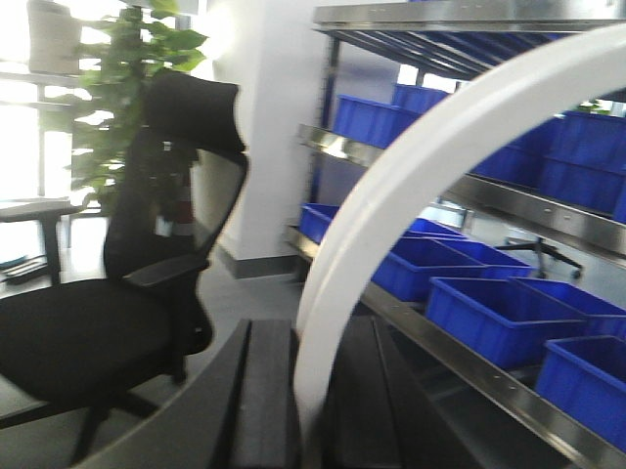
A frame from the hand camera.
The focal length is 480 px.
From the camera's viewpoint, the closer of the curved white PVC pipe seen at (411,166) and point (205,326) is the curved white PVC pipe seen at (411,166).
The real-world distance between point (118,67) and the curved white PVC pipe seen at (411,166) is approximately 2.60 m.
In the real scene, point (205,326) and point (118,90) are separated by 1.50 m, point to point.
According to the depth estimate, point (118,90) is 2.43 m from the camera.
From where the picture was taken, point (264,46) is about 2.23 m away.
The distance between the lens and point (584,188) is 1.69 m.
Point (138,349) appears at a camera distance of 1.27 m.
